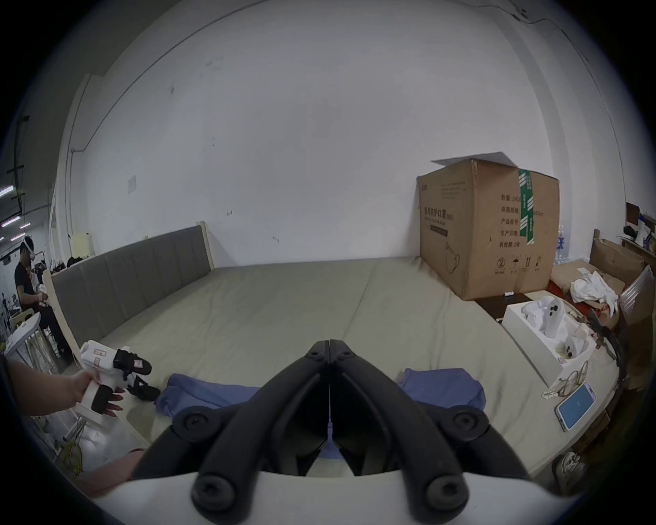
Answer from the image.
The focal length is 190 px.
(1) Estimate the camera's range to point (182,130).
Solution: About 42.1 inches.
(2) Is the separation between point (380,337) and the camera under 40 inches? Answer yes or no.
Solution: Yes.
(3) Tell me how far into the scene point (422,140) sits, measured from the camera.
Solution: About 37.1 inches.
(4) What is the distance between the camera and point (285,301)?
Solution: About 28.8 inches.
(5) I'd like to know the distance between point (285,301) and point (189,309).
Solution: About 18.1 inches.
